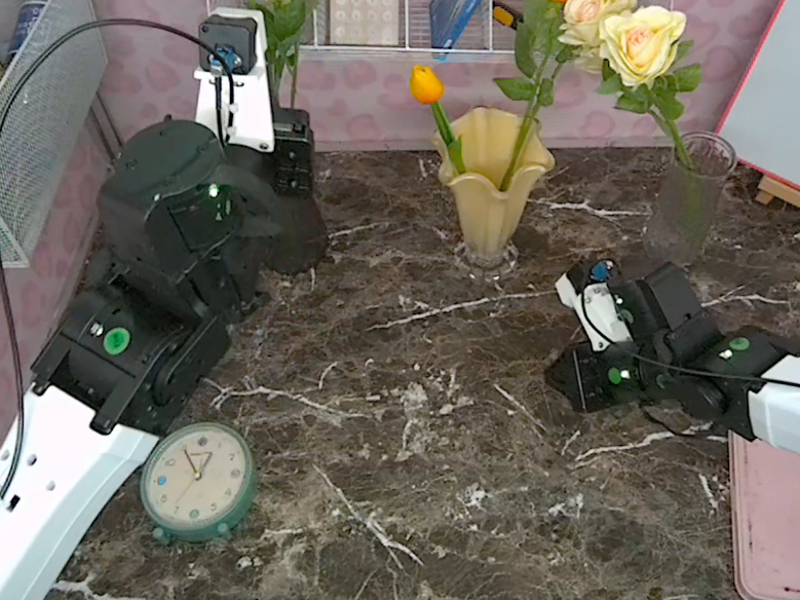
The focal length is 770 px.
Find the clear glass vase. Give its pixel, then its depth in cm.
(701, 159), 100.2 cm
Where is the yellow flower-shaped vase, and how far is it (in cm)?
(487, 209), 94.0 cm
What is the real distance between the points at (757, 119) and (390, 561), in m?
0.74
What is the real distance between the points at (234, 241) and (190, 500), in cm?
50.4
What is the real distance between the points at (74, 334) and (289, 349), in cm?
58.3
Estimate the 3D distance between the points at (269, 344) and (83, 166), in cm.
46.6
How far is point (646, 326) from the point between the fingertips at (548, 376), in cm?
19.9
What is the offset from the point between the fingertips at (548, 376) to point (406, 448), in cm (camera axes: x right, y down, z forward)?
-16.0, 10.1, 6.9
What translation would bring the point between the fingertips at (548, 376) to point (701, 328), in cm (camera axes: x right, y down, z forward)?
10.7, -8.1, -18.2
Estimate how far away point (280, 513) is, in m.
0.87
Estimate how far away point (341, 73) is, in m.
1.18
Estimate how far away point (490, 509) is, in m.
0.87
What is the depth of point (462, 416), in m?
0.94
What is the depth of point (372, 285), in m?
1.07
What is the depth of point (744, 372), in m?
0.60
